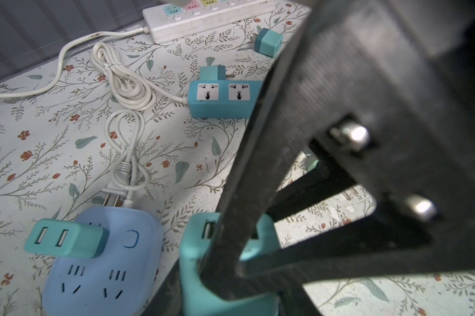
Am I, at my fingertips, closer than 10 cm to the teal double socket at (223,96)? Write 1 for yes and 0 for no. 0
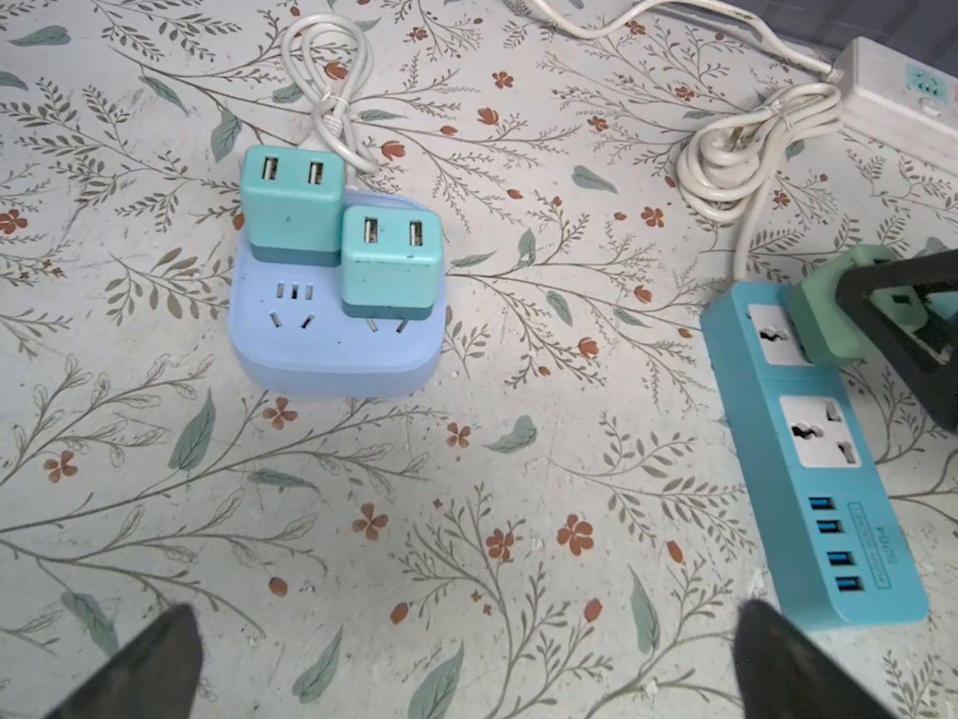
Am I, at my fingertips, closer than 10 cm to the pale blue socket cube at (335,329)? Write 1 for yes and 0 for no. 0
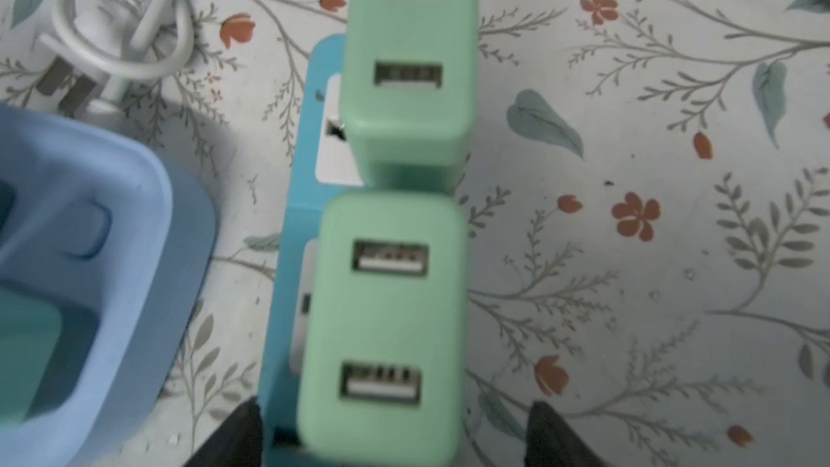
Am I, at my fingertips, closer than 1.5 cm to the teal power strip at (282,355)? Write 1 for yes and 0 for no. 0
